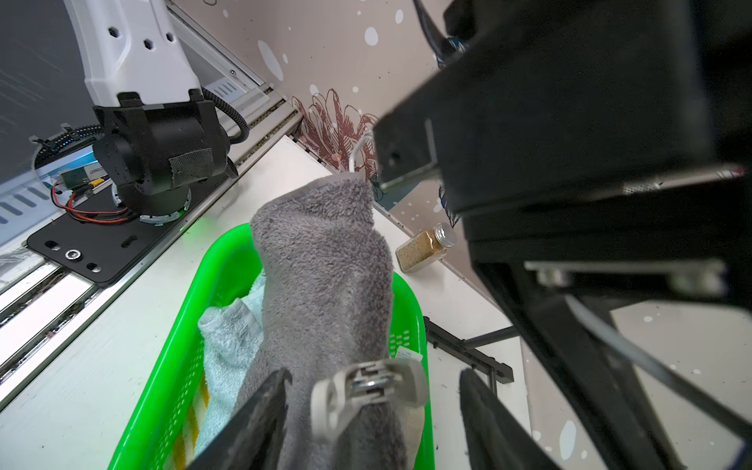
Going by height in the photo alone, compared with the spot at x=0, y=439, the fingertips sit higher.
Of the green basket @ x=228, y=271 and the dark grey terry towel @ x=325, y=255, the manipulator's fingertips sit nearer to the dark grey terry towel.
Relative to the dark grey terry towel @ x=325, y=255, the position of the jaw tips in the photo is lower.
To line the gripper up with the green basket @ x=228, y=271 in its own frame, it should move 145 millimeters left and 60 millimeters down.
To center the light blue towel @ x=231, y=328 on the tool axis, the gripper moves 112 millimeters left and 66 millimeters down.
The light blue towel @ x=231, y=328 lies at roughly 205 millimeters from the camera.
